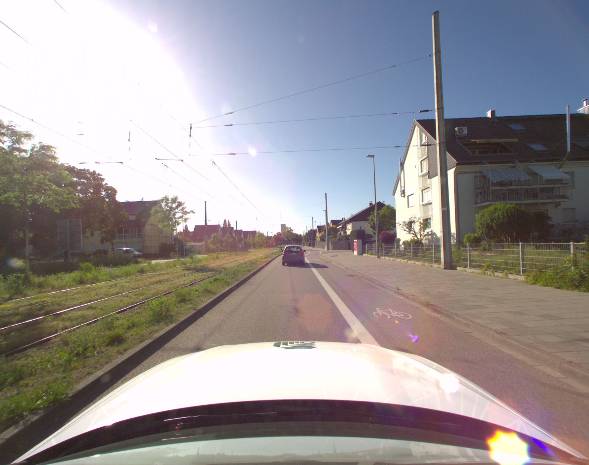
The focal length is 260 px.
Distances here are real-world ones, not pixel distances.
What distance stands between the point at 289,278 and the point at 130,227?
47.9 meters

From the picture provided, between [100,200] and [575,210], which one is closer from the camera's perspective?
[575,210]

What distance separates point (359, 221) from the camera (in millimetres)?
55122

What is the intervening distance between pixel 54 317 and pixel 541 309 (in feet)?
33.9

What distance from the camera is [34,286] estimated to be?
9687mm

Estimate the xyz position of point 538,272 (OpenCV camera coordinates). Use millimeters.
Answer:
(7418, 1235, 7865)

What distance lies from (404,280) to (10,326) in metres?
10.9

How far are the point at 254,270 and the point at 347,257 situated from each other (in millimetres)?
12798

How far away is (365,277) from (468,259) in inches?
239

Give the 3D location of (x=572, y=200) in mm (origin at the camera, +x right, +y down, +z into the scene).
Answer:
(21272, -2358, 20092)

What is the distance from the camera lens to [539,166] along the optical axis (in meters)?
19.7

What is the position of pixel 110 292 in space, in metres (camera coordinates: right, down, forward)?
(-6.45, 2.07, 8.74)

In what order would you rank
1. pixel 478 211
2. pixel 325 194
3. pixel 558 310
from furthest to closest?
1. pixel 325 194
2. pixel 478 211
3. pixel 558 310

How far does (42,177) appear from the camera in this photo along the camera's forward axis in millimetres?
10374

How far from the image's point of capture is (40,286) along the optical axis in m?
9.82

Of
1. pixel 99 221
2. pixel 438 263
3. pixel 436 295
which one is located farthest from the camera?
pixel 99 221

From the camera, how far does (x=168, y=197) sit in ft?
74.1

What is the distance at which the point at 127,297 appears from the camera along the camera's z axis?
25.7 ft

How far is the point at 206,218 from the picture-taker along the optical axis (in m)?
55.1

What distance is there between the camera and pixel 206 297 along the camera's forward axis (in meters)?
7.27

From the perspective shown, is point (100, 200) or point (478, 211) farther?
point (100, 200)

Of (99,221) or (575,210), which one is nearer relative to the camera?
(575,210)

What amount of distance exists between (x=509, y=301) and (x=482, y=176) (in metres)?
18.2
